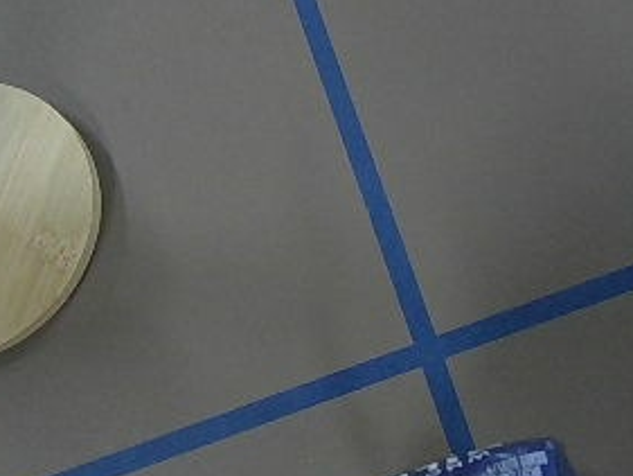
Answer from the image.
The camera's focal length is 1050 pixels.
Q: Give me the depth of pixel (604, 434). No need to be exact.
A: 41 cm
Q: What depth does the camera see pixel (275, 50) at? No need to be exact.
A: 48 cm
Q: Could you estimate how far pixel (366, 283) is from the camera? No need to be exact.
A: 45 cm
